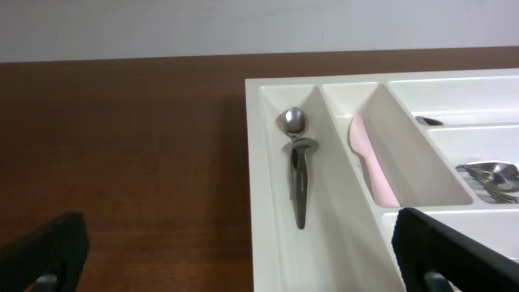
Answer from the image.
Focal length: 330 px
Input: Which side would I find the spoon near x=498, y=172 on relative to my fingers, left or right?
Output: right
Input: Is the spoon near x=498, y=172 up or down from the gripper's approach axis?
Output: down
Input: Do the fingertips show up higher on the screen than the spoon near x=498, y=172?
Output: no
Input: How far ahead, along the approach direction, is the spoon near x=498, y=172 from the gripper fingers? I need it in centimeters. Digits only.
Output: 18.8
